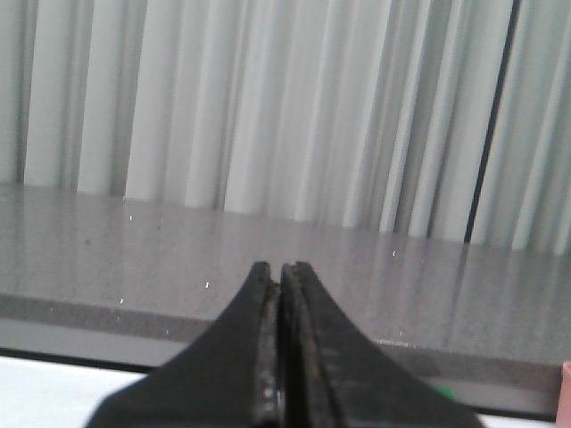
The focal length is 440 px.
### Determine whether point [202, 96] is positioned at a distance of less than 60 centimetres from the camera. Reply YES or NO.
NO.

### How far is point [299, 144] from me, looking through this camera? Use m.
Point [299, 144] sits about 1.192 metres away.

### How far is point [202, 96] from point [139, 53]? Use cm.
20.2 centimetres or so.

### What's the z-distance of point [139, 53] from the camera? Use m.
It's about 1.158 metres away.

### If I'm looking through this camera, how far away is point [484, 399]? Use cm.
Depth: 61.0 centimetres.

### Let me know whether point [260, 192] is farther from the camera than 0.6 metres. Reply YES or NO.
YES.

